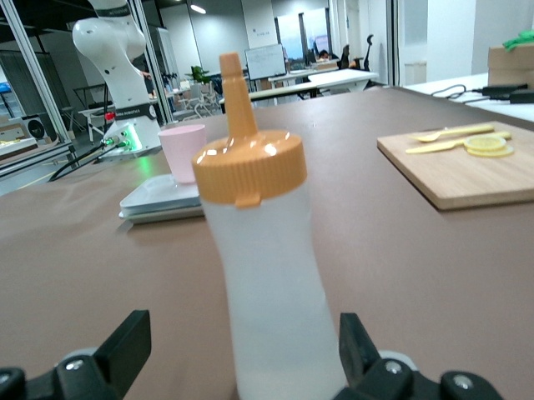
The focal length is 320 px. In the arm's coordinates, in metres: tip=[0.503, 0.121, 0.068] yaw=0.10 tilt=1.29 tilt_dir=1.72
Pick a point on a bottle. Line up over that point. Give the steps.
Bottle: pixel (249, 172)
Going straight down, the gripper lands at: (247, 318)
Error right in the picture ≈ 0.018 m
Error up in the picture ≈ -0.006 m (measured in the arm's xy plane; from this camera angle, the point appears above the landing spot)
Picture right, in the arm's axes = (cos(yaw), sin(yaw)) = (cos(0.10), sin(0.10)) = (0.995, 0.100)
Picture up, in the arm's axes = (-sin(yaw), cos(yaw)) = (-0.100, 0.995)
Move = error right × picture right + error up × picture up = 0.018 × (0.995, 0.100) + (-0.006) × (-0.100, 0.995) = (0.019, -0.004) m
Target = tip + move = (0.503, 0.121) + (0.019, -0.004) = (0.522, 0.117) m
Length of the move = √(0.019² + (-0.004)²) = 0.019 m
Lined up already (within 0.02 m)? 0.019 < 0.02, so yes
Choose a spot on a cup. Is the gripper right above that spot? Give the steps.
Cup: pixel (182, 141)
Going straight down, the gripper lands at: (247, 318)
Error right in the picture ≈ -0.111 m
Error up in the picture ≈ 0.360 m
Picture right, in the arm's axes = (cos(yaw), sin(yaw)) = (cos(0.10), sin(0.10)) = (0.995, 0.100)
Picture up, in the arm's axes = (-sin(yaw), cos(yaw)) = (-0.100, 0.995)
Move = error right × picture right + error up × picture up = -0.111 × (0.995, 0.100) + 0.360 × (-0.100, 0.995) = (-0.146, 0.347) m
Target = tip + move = (0.503, 0.121) + (-0.146, 0.347) = (0.357, 0.468) m
Length of the move = √((-0.146)² + 0.347²) = 0.376 m
Lined up (within 0.02 m)? 0.376 ≥ 0.02, so no
